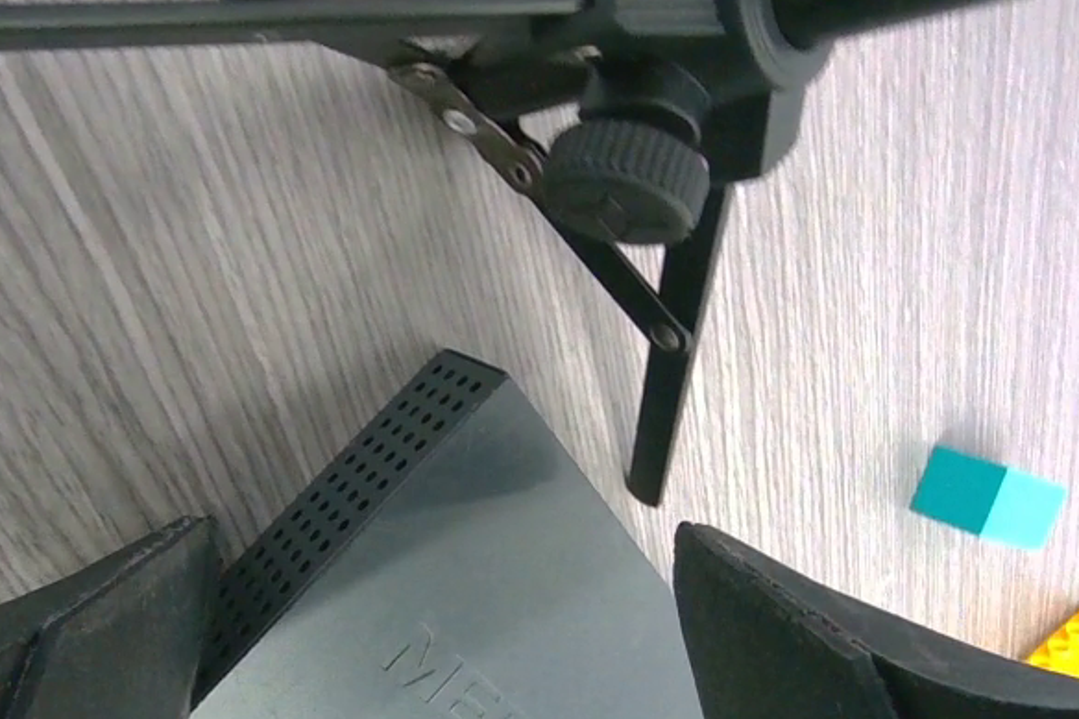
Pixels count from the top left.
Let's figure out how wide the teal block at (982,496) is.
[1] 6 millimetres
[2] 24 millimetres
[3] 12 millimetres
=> [2]
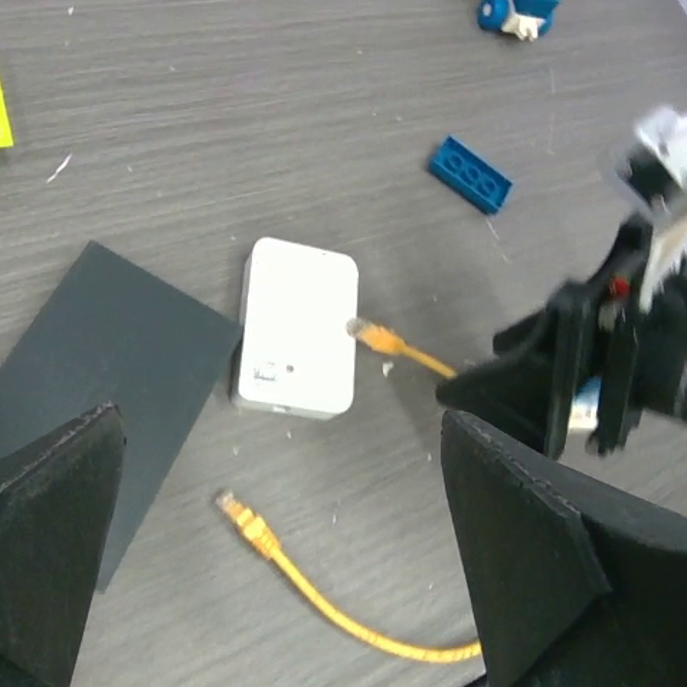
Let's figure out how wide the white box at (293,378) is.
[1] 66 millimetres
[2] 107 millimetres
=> [1]
